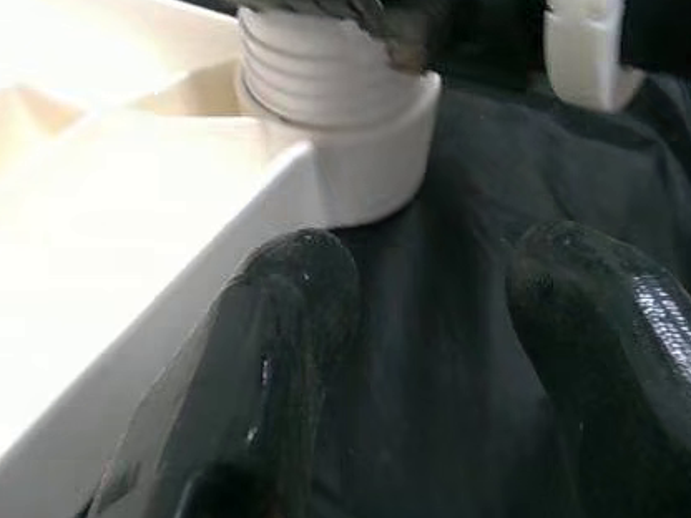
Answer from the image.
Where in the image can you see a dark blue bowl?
Not in view.

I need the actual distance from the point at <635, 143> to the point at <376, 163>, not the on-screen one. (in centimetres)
10.0 cm.

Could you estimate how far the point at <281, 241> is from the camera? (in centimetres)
9.7 cm.

